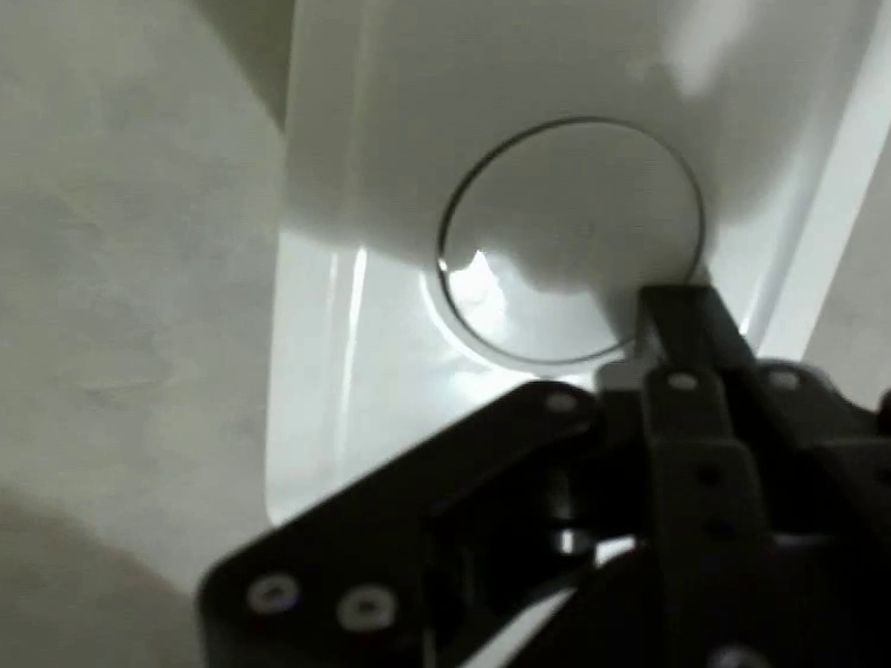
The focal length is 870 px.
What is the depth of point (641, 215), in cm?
16.5
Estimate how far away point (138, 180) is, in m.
0.30
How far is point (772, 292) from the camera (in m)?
0.18
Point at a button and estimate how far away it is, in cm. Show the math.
Location: (560, 213)
Opposite edges: (473, 338), (658, 140)
Span in pixels = √((658 − 473)² + (338 − 140)²) = 271 px
Physical span ≈ 5.2 cm
Distance = focal length × physical span / span in pixels = 870 × 5.2 / 271 = 16.7 cm
